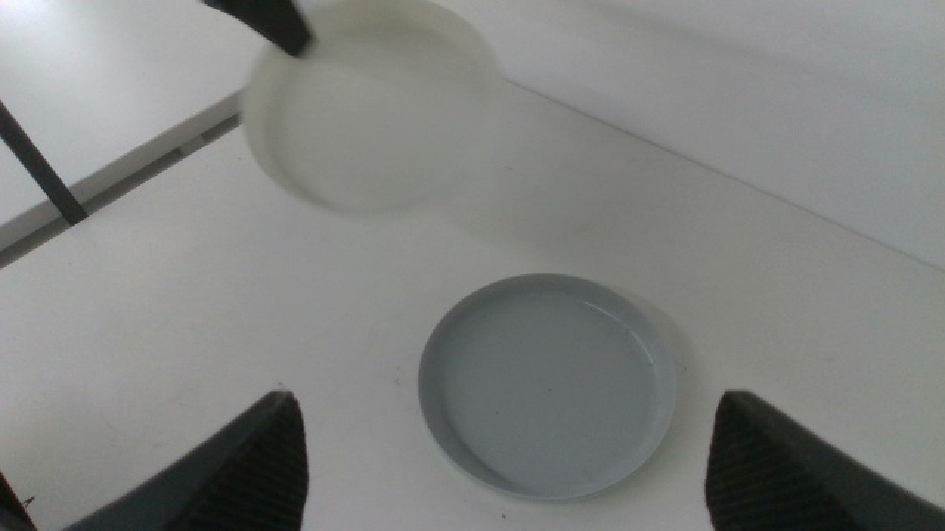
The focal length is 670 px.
Someone wants to drag the dark slanted bar to the white bowl @ (369, 102). Do they drag it right or left in the picture?
A. left
B. right
B
Compared to the white bowl @ (369, 102), does the grey bowl @ (547, 387) lie to the left or the right in this wrist-camera image?
A. right
B. left
A
Is the grey bowl @ (547, 387) more than 10 cm wide?
A. Yes
B. No
A
in the photo, does the grey bowl @ (547, 387) have to go down or up to get to the dark slanted bar?
A. down
B. up
B
can you tell me if the white bowl @ (369, 102) is down or up from the grey bowl @ (547, 387) in the picture?
A. down
B. up
B
